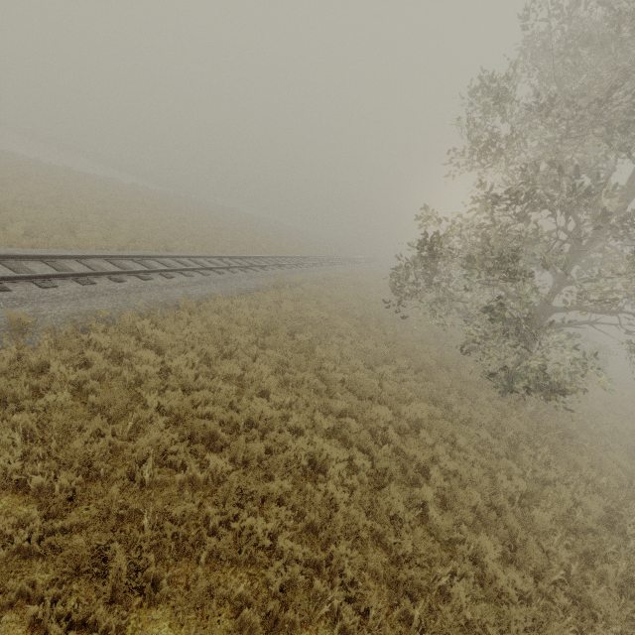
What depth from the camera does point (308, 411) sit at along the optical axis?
8.33m

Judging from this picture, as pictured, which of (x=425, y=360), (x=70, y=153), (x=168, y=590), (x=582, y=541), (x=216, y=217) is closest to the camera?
(x=168, y=590)

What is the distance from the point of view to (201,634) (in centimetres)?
388

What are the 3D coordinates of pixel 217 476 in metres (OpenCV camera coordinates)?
(-1.81, 2.89, 5.77)

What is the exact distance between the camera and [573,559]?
22.4ft

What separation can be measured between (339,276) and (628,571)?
23576mm

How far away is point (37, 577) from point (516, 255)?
36.3ft

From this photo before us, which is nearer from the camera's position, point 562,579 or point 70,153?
point 562,579

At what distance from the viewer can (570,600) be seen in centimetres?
585

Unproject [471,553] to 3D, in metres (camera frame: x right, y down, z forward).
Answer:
(2.97, 4.54, 6.12)

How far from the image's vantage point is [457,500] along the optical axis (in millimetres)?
6977

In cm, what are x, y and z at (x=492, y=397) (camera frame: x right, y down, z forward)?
(768, 350, 1392)

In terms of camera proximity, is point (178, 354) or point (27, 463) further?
point (178, 354)

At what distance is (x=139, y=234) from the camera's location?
1842 centimetres

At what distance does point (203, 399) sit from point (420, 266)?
38.9ft

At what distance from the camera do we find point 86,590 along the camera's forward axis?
3891mm

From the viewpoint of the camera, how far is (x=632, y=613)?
580 centimetres

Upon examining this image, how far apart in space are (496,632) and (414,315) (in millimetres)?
20727

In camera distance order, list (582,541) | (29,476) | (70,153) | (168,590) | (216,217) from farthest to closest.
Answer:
(70,153) → (216,217) → (582,541) → (29,476) → (168,590)

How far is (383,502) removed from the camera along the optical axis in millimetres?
6008
